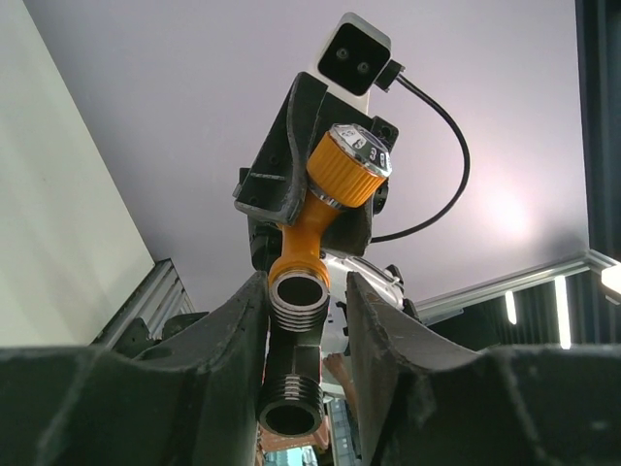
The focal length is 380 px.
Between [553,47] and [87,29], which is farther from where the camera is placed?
[553,47]

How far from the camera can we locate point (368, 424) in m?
0.097

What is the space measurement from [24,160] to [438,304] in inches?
32.18

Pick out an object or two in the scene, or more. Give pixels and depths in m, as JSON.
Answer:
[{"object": "small grey pipe fitting", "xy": [291, 400], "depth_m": 0.116}]

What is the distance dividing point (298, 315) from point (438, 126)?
2.345 feet

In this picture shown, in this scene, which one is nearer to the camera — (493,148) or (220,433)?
(220,433)

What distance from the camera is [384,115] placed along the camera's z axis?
74.4cm

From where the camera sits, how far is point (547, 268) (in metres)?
0.853

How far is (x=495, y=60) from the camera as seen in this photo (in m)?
0.711

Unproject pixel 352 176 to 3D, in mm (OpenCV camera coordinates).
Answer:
(17, -25, 163)

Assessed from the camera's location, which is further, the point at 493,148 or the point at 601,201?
the point at 601,201

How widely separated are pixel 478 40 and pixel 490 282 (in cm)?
51.7

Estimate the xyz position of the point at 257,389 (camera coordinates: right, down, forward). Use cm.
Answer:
(-1.7, 4.7, 11.3)

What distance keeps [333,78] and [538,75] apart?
643mm

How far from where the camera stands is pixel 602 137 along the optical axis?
176.3cm

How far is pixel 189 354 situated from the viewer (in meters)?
0.072

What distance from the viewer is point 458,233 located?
2.729ft

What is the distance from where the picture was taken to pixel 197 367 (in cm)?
6.0
